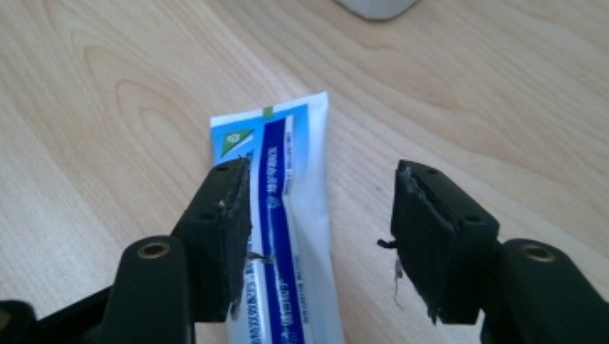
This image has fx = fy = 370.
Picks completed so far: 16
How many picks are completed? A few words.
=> 16 picks
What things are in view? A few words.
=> blue and white tube-like package, wooden surface, black gripper fingers, greyish object at top edge
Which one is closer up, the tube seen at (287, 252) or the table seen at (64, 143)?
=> The tube.
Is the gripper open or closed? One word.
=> Open
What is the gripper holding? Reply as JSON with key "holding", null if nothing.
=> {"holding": null}
